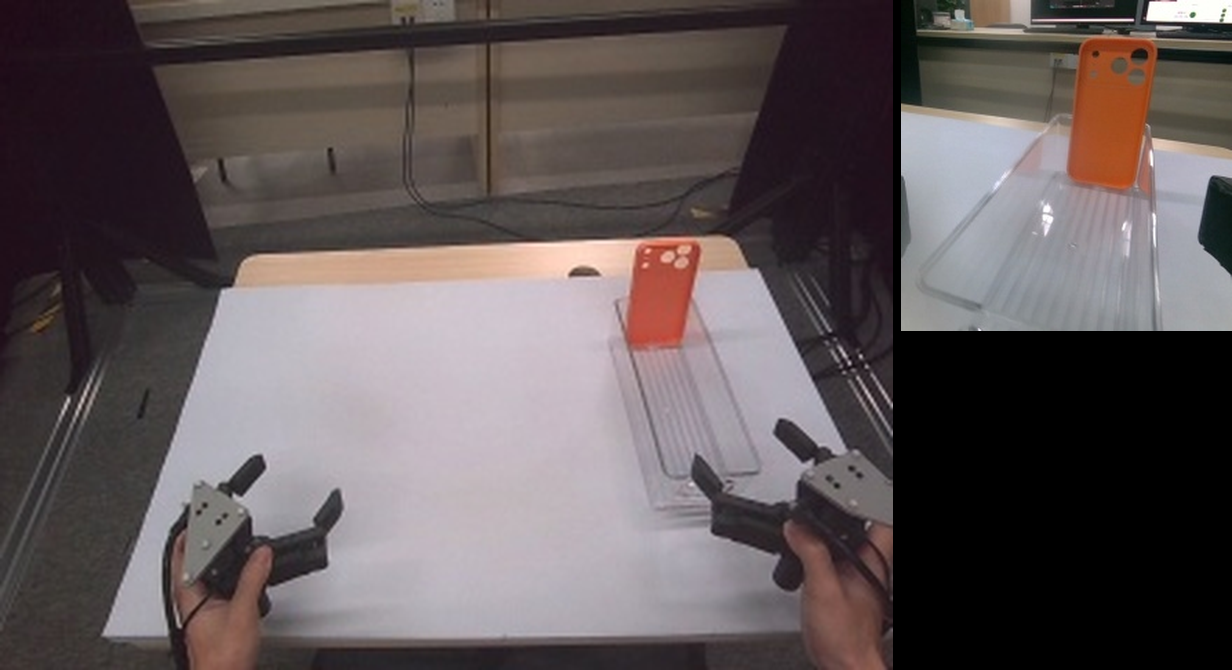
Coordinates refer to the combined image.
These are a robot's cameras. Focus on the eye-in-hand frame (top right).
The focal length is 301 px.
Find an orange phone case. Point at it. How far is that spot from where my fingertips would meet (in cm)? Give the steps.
Where the fingertips would meet: pixel (1049, 182), depth ~ 11.2 cm
Orange phone case: pixel (1110, 112), depth ~ 31.4 cm
Forward = object depth - fingertip depth = 31.4 - 11.2 = 20.2 cm
Right of the fingertips ~ 7.9 cm
Down from the fingertips ~ -6.2 cm
Straight-line distance = sqrt(forward**2 + right**2 + down**2) = sqrt(20.2**2 + 7.9**2 + (-6.2)**2) = 22.6 cm
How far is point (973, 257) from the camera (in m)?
0.177
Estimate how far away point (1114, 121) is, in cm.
31.5
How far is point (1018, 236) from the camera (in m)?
0.258
